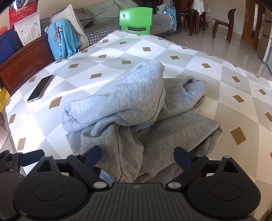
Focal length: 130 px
Could you work out the distance between the grey-and-white checked cover at [229, 88] and the crumpled light grey sweatshirt at [136, 115] (cm)? Format: JSON
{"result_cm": 47.0}

If I drew a straight line from point [158, 207] to point [86, 89], how long would it be (cm)? Format: JSON
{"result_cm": 41.3}

Point [196, 24] to point [52, 148], how far (cm)? Format: JSON
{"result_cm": 269.3}

What's the depth to the crumpled light grey sweatshirt at [136, 115] (cm)? Format: JSON
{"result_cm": 15.8}

Depth to the grey-and-white checked cover at [229, 88], please. Measure in cm. Format: JSON
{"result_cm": 40.6}

